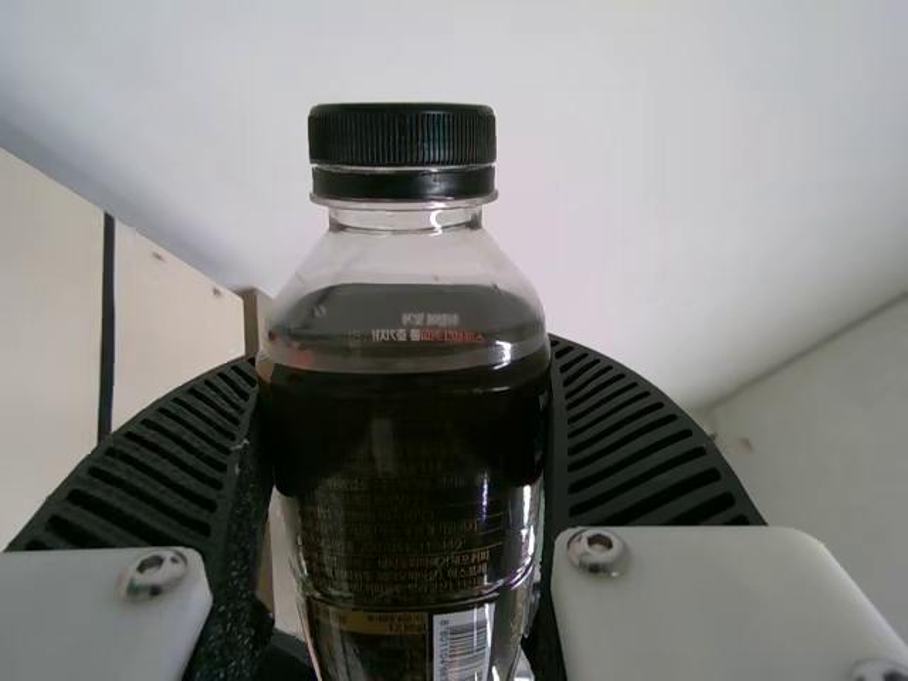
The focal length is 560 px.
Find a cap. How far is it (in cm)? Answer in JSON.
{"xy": [373, 152], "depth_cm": 9.8}
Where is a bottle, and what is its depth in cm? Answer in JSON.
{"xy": [405, 355], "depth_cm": 9.5}
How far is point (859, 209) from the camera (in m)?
1.021
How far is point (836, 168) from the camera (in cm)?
88.2
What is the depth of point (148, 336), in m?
0.677
